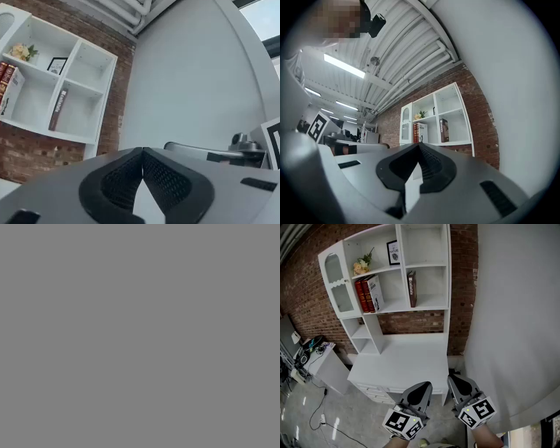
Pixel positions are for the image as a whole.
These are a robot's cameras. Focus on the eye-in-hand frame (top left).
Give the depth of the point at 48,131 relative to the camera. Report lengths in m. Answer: approximately 0.479 meters
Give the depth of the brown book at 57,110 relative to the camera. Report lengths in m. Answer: approximately 0.509 meters
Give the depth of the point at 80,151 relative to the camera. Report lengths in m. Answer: approximately 0.833 meters
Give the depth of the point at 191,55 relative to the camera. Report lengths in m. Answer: approximately 0.633 meters
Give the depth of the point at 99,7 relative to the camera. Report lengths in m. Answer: approximately 0.824 meters
